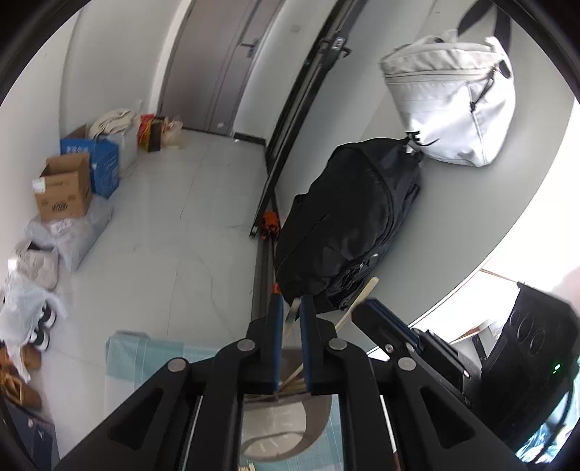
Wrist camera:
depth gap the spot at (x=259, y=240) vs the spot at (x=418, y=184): 764 mm
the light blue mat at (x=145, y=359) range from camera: 248 mm
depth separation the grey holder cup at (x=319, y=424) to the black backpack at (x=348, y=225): 219 mm
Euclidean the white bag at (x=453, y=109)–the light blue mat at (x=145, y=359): 573 mm
